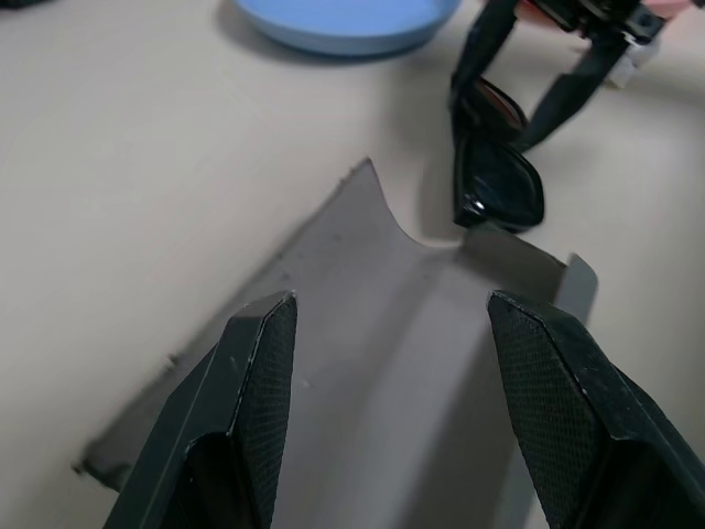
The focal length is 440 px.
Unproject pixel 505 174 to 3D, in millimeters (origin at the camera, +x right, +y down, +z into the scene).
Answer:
(78, -47, 225)

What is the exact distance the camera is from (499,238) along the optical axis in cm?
18.4

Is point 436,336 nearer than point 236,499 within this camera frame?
No

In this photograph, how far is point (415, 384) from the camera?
6.47 inches

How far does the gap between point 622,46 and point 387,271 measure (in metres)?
0.16

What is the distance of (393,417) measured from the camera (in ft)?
0.51

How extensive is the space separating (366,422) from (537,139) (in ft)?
0.56

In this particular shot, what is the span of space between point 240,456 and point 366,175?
0.14m

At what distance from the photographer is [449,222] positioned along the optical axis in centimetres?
21.8

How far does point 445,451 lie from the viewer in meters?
0.15

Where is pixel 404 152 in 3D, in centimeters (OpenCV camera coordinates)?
(2.9, -6.5, 25.1)

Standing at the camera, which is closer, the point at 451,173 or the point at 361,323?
the point at 361,323

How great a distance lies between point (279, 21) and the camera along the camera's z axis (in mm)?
302

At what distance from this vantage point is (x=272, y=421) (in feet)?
0.25

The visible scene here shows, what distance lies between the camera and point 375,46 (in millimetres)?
309

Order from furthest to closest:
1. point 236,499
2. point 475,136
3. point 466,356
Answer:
1. point 475,136
2. point 466,356
3. point 236,499

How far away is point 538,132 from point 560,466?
0.644ft

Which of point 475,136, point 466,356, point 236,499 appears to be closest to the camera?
point 236,499

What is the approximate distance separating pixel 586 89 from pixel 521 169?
0.05m

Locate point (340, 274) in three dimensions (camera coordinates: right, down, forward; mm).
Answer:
(-5, 4, 176)

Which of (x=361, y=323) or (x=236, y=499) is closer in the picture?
(x=236, y=499)

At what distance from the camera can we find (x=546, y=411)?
0.244 ft

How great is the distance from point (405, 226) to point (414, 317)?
5.3 centimetres
